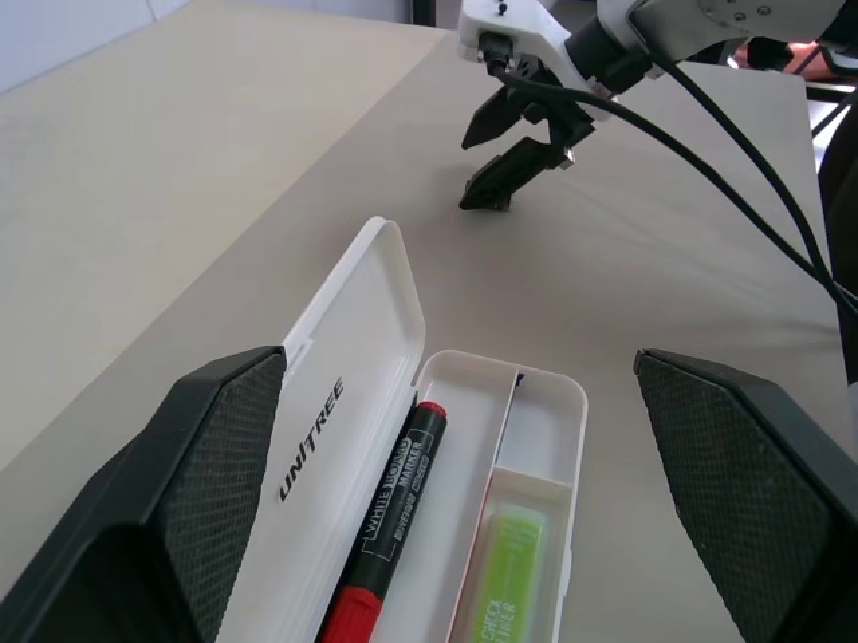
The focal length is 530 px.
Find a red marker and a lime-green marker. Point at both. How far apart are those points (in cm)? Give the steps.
Red marker: pixel (388, 521), depth ~ 21.0 cm
Lime-green marker: pixel (508, 583), depth ~ 19.9 cm
Offset across the image ~ 5.0 cm
Depth offset = 21.0 - 19.9 = 1.1 cm
Distance = sqrt(offset across the image**2 + depth offset**2) = sqrt(5.0**2 + 1.1**2) = 5.1 cm
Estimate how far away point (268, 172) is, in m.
0.39
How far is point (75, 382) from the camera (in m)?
0.26
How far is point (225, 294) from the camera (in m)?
0.31
